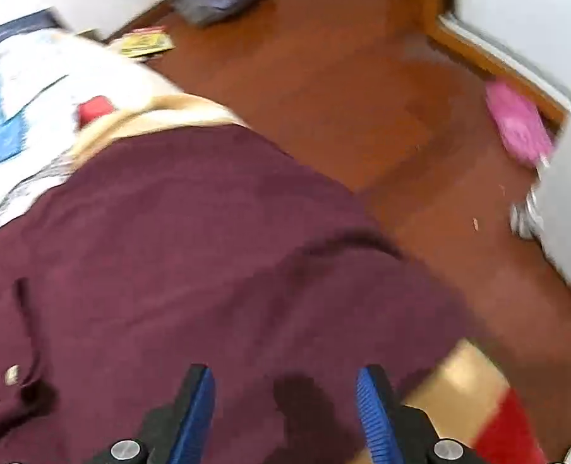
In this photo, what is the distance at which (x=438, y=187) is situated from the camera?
0.763 metres

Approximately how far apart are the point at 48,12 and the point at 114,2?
69.6 cm

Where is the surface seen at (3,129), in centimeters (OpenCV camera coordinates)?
(-39.1, -15.9, 42.8)

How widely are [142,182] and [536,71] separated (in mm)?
930

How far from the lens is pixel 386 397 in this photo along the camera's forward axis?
90 millimetres

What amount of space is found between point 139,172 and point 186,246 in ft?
0.246

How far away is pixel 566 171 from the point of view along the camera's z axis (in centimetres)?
46.7

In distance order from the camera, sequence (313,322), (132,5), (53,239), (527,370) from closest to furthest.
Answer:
(313,322) < (53,239) < (527,370) < (132,5)

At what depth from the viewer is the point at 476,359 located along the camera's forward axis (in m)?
0.156

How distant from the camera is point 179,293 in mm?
190

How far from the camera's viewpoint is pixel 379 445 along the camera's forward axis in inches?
3.22

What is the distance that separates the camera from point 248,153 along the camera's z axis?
25.0 cm

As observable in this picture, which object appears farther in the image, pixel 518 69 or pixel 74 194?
pixel 518 69

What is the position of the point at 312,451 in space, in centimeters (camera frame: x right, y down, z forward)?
(1.1, 8.5, 13.3)

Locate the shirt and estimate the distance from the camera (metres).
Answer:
(167, 266), 0.202 metres

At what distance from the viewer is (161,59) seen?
1201 mm

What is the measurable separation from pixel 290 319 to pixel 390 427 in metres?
0.096

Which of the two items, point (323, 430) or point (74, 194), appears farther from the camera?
point (74, 194)
